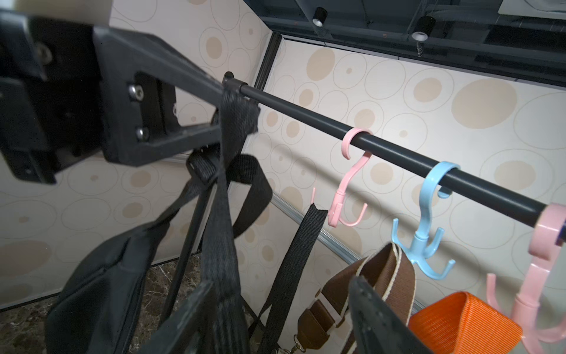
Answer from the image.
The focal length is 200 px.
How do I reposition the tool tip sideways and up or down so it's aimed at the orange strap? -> Right: 0.150 meters / down: 0.095 meters.
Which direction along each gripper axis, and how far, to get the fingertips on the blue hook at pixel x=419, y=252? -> Right: 0.148 meters / down: 0.078 meters / forward: 0.096 meters.
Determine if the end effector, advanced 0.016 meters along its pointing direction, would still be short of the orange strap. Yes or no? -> Yes.
